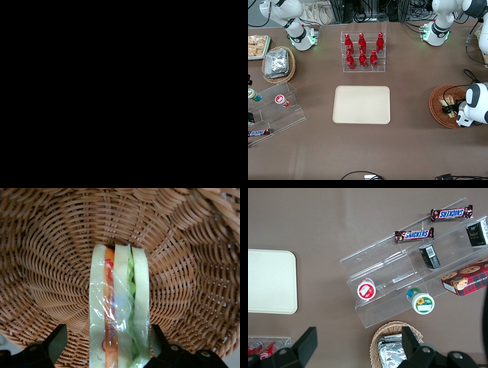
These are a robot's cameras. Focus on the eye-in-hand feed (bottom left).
Estimate depth: pixel (116, 215). Report lengths in cm.
13.3 cm

Identify the one closer to the camera: the sandwich at (120, 308) or the orange-brown wicker basket at (56, 262).
the sandwich

Estimate the camera's range to pixel (211, 222). Report lengths in cm.
9.8 cm

does the camera sit more than 20 cm from pixel (94, 351)
nope

